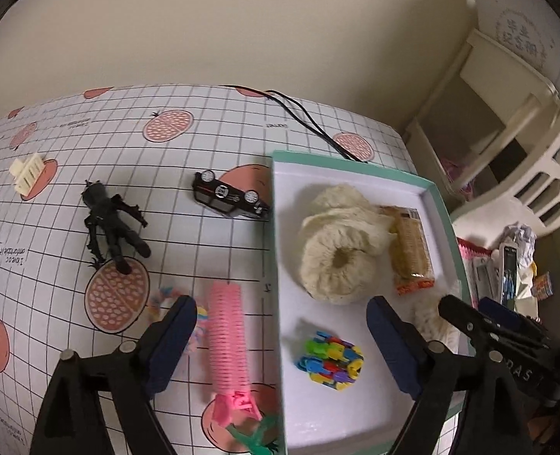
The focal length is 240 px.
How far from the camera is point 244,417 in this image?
5.48 inches

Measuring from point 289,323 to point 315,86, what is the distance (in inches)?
16.47

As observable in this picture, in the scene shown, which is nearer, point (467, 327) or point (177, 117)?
point (467, 327)

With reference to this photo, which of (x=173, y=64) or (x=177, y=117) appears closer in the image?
(x=177, y=117)

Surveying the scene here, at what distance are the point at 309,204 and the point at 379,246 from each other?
76mm

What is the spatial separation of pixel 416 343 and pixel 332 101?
0.470m

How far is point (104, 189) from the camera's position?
18.3cm

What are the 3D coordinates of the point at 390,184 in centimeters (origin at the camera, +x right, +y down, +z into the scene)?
(14.4, -5.7, 28.3)

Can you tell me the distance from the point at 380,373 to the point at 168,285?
8.10 inches

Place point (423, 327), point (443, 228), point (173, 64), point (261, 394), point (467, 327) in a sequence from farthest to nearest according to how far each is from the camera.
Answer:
point (173, 64), point (443, 228), point (423, 327), point (261, 394), point (467, 327)

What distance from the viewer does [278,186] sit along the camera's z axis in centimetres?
24.7

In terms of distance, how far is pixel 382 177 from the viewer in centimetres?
27.3

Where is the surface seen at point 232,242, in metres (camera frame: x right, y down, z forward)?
(-0.043, 0.014, 0.210)

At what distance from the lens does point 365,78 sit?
0.374 meters

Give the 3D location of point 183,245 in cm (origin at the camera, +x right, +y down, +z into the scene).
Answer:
(-8.5, 1.6, 19.7)

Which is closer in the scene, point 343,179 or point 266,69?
point 343,179

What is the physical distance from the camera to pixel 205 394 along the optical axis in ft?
0.467

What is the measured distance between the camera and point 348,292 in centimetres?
18.4

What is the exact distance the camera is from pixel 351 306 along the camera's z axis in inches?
7.92

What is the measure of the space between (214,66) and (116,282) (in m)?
0.393

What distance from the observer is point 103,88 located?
280 millimetres

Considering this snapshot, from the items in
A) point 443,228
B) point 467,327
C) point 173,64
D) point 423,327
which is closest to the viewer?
point 467,327

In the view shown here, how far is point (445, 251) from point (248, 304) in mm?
253
